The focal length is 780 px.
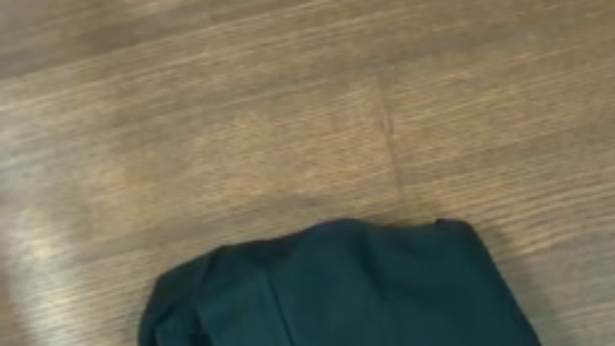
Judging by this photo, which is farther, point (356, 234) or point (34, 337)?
point (34, 337)

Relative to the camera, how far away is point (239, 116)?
38.1 centimetres

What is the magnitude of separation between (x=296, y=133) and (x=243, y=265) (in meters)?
0.081

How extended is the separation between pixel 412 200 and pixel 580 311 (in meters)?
0.092

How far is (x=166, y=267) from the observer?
0.373m

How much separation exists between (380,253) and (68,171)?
6.35 inches

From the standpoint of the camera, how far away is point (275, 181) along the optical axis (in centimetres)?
37.4

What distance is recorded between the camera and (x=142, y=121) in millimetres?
386

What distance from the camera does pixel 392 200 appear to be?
366 mm

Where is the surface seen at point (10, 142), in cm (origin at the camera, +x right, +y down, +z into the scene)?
(-14.5, -1.5, 39.1)

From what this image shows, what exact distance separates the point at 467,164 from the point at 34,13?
0.751 ft

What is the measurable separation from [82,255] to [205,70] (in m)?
0.107

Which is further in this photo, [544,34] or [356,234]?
[544,34]

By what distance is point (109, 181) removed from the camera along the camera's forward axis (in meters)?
0.383

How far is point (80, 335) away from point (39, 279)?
34 millimetres

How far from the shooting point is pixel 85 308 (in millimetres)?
373

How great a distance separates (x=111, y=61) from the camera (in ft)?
1.289

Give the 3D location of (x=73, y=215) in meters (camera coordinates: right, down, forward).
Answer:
(-0.112, 0.020, 0.382)

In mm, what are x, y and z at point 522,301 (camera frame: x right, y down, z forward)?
(99, 59, 352)

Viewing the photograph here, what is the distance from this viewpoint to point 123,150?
0.385m
